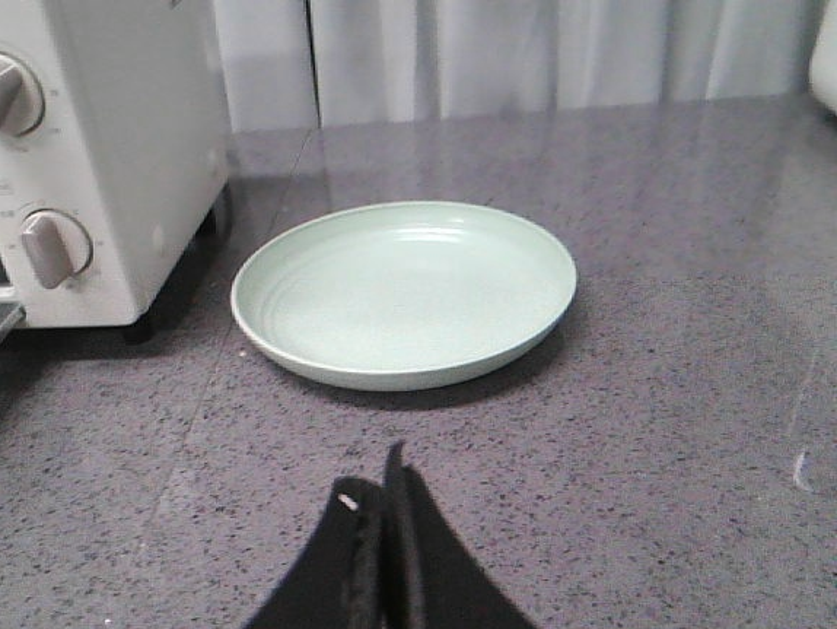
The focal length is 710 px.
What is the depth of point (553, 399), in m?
0.344
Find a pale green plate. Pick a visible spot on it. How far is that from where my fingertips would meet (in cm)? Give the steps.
Where the fingertips would meet: pixel (379, 529), depth ≈ 11.7 cm
Pale green plate: pixel (401, 295), depth ≈ 43.0 cm
Forward = object depth - fingertip depth = 43.0 - 11.7 = 31.3 cm
Right of the fingertips ≈ 1.5 cm
Down from the fingertips ≈ -5.6 cm
Distance = sqrt(forward^2 + right^2 + down^2) = sqrt(31.3^2 + 1.5^2 + (-5.6)^2) = 31.8 cm
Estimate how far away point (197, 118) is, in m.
0.475
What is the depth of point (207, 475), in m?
0.321
